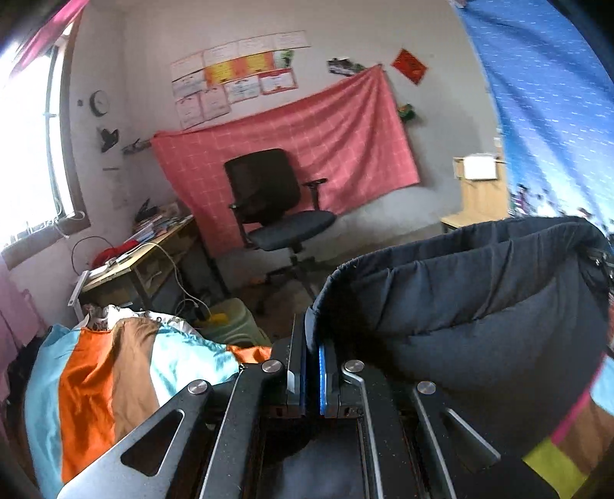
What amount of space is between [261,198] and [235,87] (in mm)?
918

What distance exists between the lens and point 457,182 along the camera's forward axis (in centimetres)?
191.6

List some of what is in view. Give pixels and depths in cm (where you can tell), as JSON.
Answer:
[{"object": "striped bedspread", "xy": [99, 384]}, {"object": "cluttered desk", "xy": [141, 253], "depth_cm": 73.5}, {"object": "pink wall cloth", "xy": [291, 149], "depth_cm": 160.4}, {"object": "black office chair", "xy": [276, 215], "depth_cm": 160.3}, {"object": "large dark navy padded jacket", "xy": [472, 307]}]

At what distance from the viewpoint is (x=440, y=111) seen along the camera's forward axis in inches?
66.95

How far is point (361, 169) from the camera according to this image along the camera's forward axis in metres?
1.766

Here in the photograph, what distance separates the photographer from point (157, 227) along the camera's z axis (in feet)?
3.706

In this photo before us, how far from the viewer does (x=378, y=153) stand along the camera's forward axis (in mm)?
1771

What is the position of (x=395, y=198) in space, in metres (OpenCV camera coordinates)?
(0.759, -0.441, 1.893)

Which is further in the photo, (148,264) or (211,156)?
(211,156)

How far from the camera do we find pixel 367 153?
5.718 ft

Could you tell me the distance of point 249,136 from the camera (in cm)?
149.4

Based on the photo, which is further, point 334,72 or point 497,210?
point 334,72

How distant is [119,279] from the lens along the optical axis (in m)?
0.612

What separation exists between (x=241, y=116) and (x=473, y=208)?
1.683 metres

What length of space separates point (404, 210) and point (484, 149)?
1276 millimetres

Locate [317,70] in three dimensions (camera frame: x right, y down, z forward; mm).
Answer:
(80, -1430, 1483)

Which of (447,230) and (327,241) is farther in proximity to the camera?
(327,241)

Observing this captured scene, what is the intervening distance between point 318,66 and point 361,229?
142.6 centimetres
